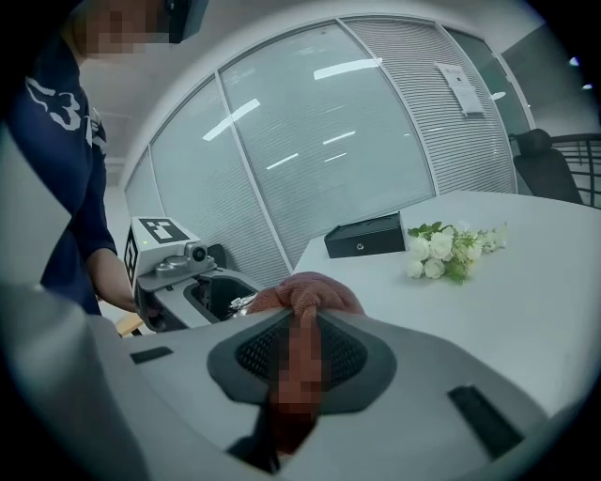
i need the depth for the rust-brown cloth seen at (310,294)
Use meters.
It's roughly 0.103 meters from the lens.

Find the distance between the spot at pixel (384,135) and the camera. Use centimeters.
The depth is 67.6 centimeters.

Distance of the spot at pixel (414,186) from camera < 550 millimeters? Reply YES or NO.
NO

